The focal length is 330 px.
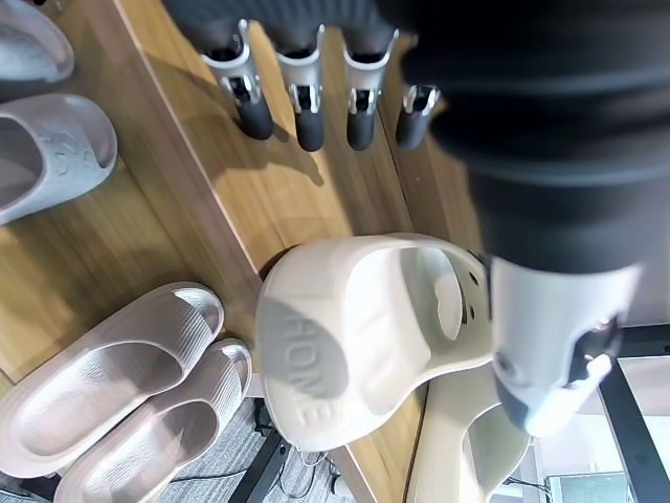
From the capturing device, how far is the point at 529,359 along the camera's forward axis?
0.270 feet

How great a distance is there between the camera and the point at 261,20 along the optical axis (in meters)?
0.073

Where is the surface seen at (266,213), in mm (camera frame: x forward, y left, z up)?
(148, 34, 26)

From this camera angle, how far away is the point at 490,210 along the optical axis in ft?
0.218

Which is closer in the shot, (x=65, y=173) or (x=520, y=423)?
(x=520, y=423)

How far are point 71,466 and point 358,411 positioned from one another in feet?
1.199

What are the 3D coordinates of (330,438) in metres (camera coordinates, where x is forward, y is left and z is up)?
(0.119, 0.004, -0.062)

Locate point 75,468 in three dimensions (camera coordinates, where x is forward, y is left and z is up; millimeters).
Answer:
(322, 264, -198)

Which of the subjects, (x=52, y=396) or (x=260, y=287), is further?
(x=52, y=396)

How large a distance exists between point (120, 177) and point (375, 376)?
0.457 metres

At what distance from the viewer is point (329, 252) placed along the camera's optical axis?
14.1 cm

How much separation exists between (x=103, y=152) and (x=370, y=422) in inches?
17.34

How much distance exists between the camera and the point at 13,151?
0.310 m

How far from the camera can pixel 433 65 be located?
57 millimetres

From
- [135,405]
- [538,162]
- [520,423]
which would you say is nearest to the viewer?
[538,162]

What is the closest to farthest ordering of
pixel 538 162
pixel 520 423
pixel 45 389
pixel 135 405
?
1. pixel 538 162
2. pixel 520 423
3. pixel 45 389
4. pixel 135 405

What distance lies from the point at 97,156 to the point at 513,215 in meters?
0.461

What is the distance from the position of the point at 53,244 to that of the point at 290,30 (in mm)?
411

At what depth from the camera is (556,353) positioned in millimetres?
78

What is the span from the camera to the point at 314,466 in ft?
3.458

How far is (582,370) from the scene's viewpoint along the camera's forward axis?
0.259 ft

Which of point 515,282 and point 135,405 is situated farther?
point 135,405

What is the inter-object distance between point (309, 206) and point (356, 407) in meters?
0.107
